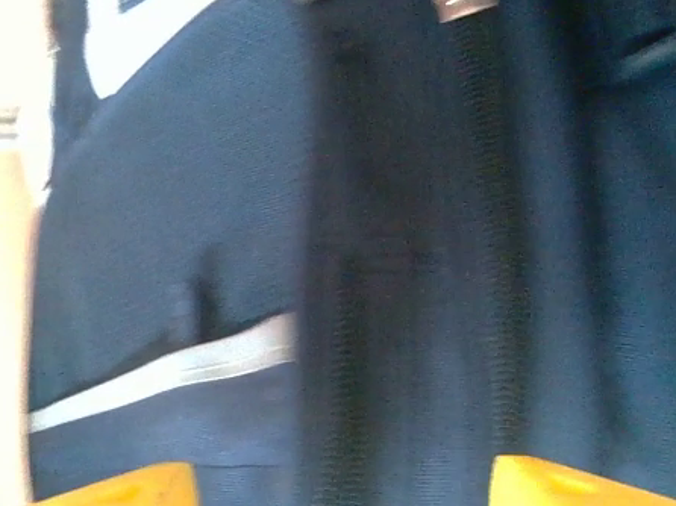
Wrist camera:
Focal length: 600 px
Prompt: Please report the distance between the lens and the point at 31,361. (in inches)
Response: I'd estimate 10.5 in.

Prompt: Please report the distance between the lens and the point at 149,253. (in inches)
Response: I'd estimate 8.0 in.

Prompt: Please report the distance between the lens and the point at 369,421. (in inches)
Response: I'd estimate 5.8 in.

Prompt: Please report the distance between the lens and the point at 156,302. (in inches)
Response: I'd estimate 7.8 in.

